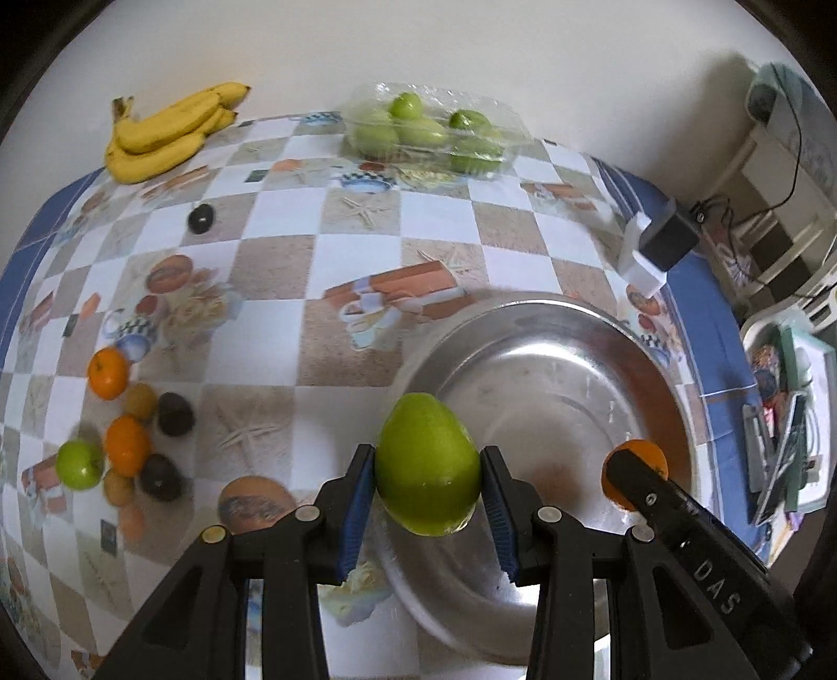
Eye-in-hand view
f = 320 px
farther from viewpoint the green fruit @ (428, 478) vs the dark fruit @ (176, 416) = the dark fruit
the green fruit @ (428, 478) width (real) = 0.037 m
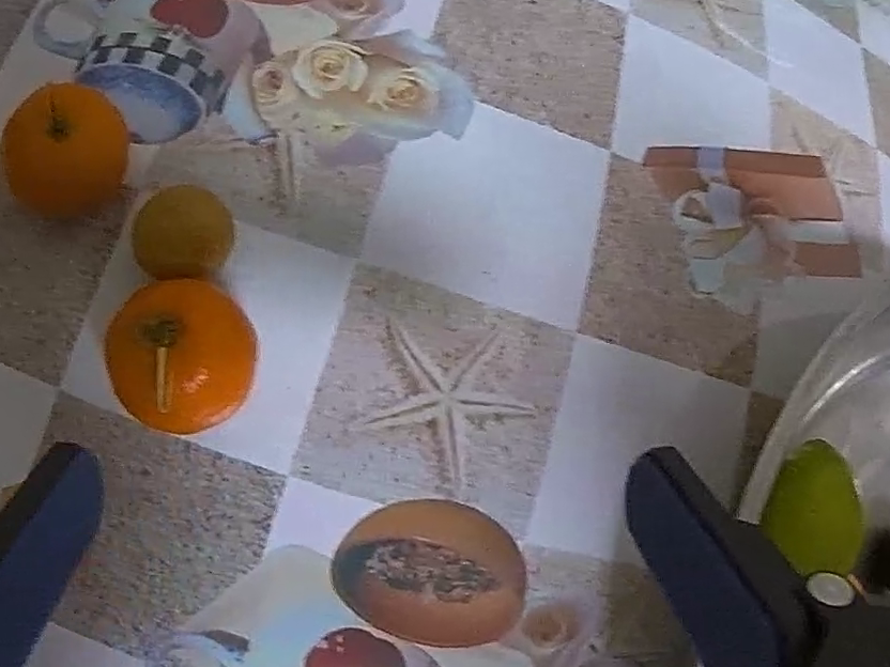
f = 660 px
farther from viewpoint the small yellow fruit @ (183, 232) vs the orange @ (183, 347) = the small yellow fruit
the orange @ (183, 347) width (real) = 0.036 m
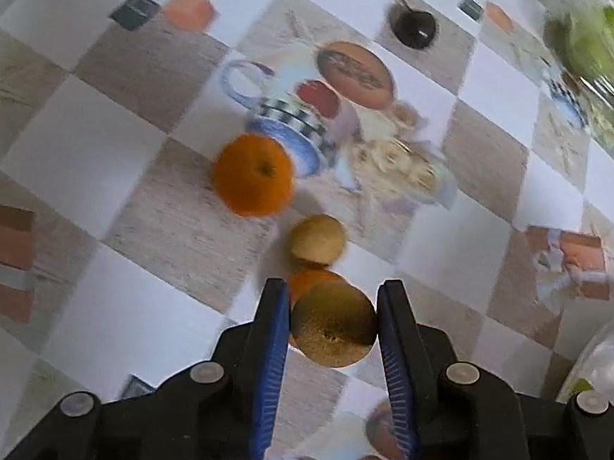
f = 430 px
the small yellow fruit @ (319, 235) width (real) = 0.026 m
